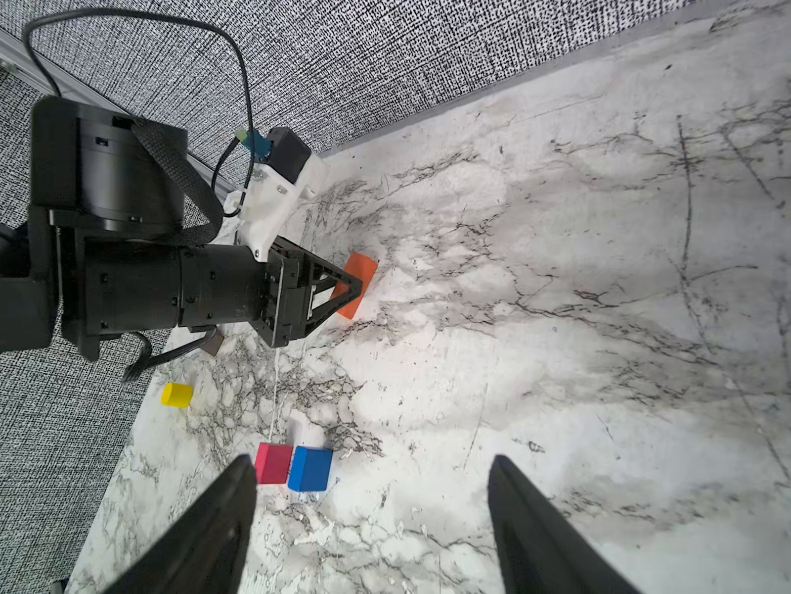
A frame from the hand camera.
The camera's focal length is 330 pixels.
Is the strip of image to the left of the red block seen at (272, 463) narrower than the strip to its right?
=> yes
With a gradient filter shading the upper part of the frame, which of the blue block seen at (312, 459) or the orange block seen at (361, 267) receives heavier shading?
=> the orange block
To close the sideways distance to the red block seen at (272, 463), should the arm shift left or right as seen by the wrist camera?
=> left
